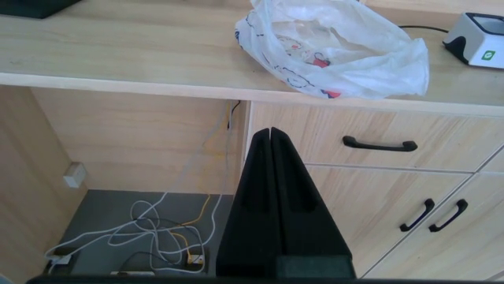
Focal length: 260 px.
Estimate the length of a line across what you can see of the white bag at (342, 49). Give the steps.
Real size: about 24.4 cm
Edges: (244, 49), (427, 49)
Apparent size = 427 - 244 = 183 px
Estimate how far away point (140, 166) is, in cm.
113.7
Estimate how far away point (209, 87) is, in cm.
35.5
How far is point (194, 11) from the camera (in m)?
0.568
